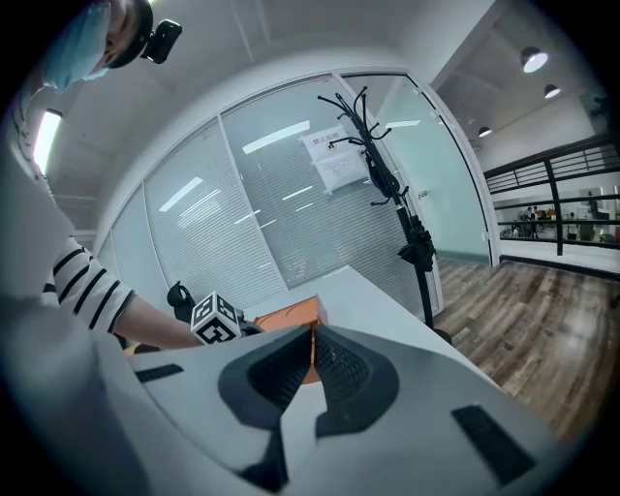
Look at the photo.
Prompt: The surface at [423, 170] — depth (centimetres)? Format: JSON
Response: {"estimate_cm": 107.9}

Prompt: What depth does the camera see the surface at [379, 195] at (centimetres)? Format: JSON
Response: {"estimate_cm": 95.4}

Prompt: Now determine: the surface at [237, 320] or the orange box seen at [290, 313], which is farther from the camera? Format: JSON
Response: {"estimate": "orange box seen at [290, 313]"}

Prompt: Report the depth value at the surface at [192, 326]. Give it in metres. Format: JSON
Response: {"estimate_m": 0.198}

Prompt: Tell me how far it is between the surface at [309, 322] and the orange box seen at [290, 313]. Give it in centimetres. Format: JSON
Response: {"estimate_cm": 12.3}

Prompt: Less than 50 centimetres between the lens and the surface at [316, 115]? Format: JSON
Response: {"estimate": false}

